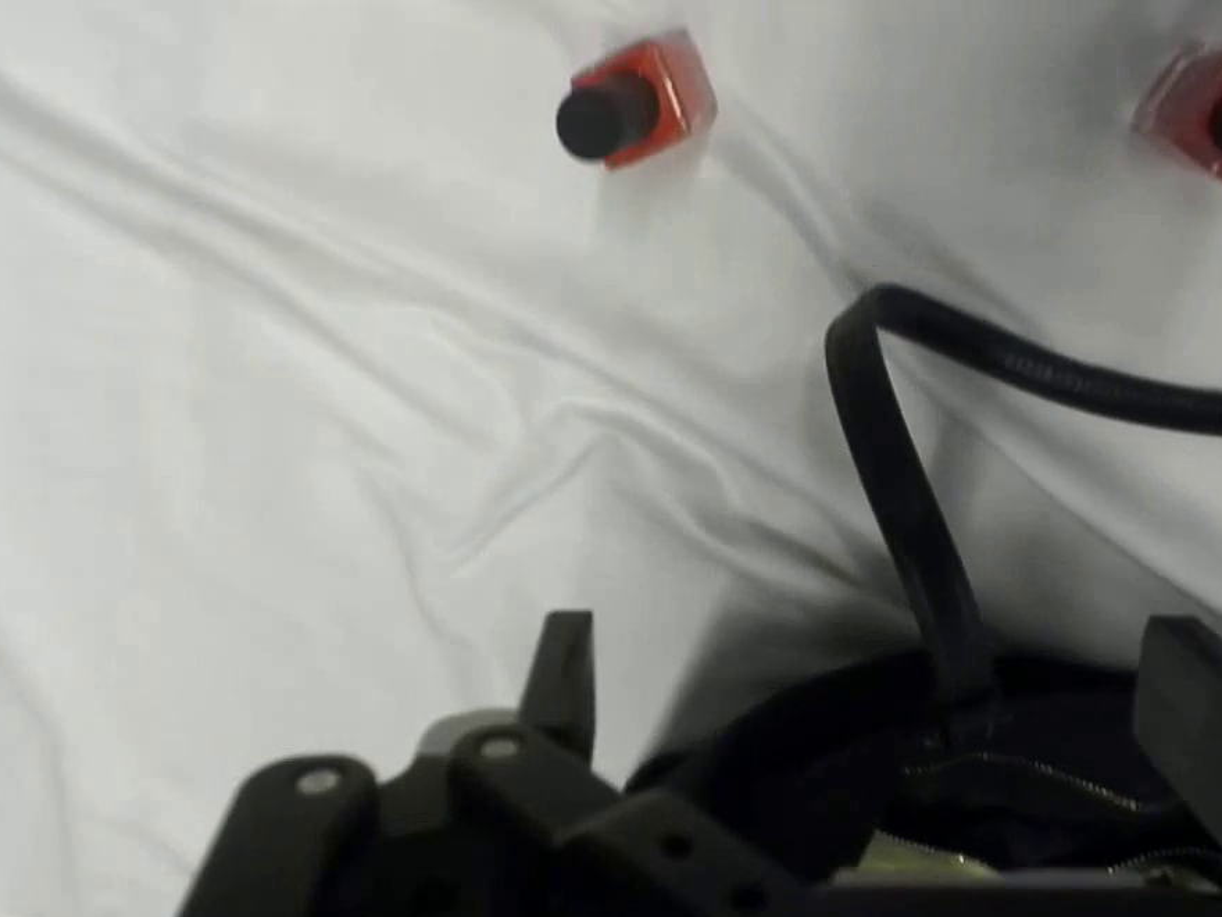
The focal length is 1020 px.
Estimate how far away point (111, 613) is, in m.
0.44
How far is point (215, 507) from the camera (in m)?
0.41
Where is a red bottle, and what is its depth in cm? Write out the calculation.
Location: (638, 106)
Opposite edges: (609, 55), (657, 151)
Span in pixels = √((657 − 609)² + (151 − 55)²) = 107 px
Real span ≈ 2.9 cm
Distance from the camera = focal length × real span / span in pixels = 1020 × 2.9 / 107 = 27.6 cm
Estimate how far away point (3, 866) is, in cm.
51.2
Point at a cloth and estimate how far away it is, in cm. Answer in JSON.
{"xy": [292, 386], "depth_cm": 37.7}
